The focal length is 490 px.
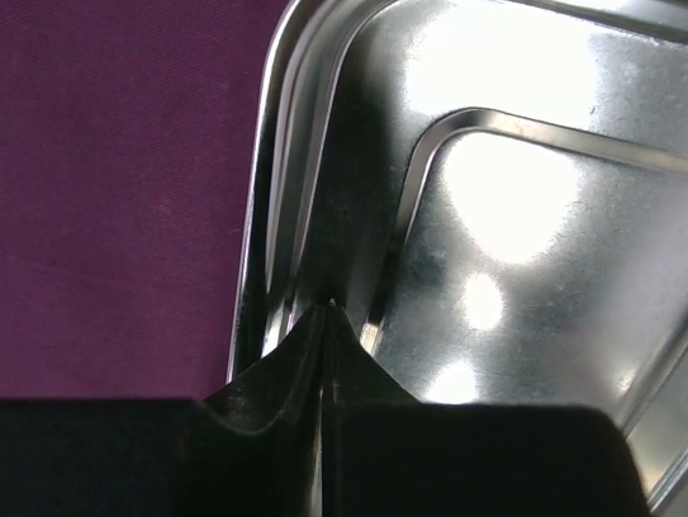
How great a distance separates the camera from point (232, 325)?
0.503ft

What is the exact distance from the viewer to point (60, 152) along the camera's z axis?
13.1 centimetres

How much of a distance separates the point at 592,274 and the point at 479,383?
0.162ft

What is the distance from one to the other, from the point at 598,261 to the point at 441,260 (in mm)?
44

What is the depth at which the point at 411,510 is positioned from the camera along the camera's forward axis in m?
0.029

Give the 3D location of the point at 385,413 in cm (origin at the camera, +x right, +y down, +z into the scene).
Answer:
(0.3, 1.0, 3.3)

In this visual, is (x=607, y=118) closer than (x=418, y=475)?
No

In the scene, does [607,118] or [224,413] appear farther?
[607,118]

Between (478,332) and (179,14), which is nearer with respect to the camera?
(179,14)

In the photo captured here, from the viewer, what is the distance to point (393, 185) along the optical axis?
0.427 ft

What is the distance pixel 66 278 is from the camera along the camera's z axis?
149 millimetres

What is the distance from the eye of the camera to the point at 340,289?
14.6cm

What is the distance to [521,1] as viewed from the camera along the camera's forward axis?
108 millimetres

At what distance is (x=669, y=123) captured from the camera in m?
0.119

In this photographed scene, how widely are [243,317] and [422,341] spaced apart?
0.055 m

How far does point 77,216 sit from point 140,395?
0.066 meters

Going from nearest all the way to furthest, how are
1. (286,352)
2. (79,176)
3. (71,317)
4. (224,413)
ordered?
(224,413) → (286,352) → (79,176) → (71,317)

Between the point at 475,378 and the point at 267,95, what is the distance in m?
0.107

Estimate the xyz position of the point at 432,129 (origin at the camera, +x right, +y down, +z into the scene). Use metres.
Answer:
(0.022, -0.032, 0.123)

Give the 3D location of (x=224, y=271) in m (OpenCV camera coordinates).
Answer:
(-0.035, 0.004, 0.145)

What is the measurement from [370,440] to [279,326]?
0.400 feet

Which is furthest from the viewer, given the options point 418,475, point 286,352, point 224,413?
point 286,352

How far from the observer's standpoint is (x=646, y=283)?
14.0 cm
